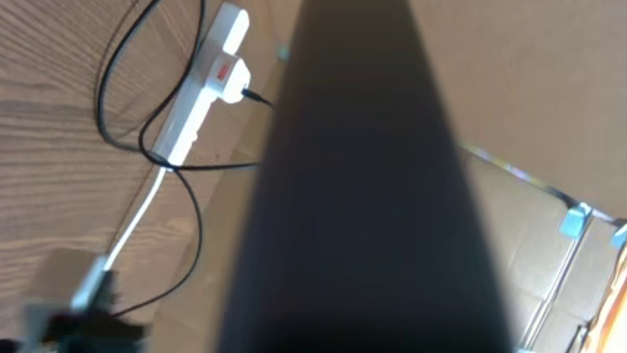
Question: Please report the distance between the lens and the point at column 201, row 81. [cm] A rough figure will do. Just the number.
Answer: 55

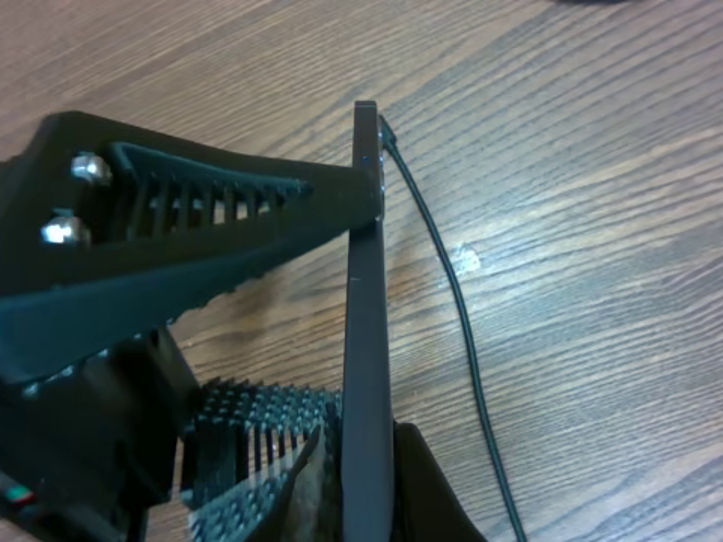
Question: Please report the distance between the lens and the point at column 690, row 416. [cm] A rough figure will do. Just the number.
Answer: 26

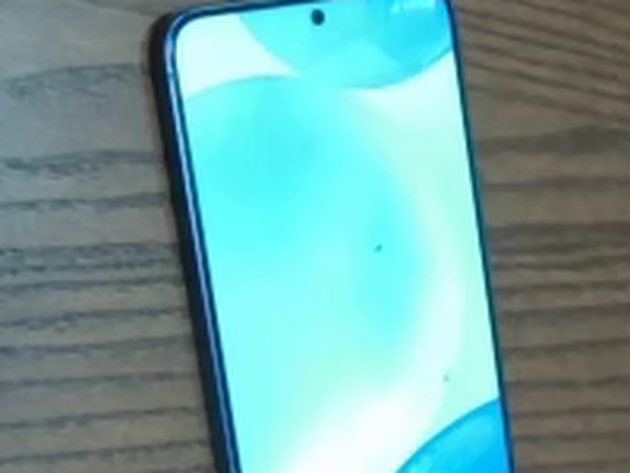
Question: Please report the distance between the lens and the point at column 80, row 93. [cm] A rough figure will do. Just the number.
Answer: 21

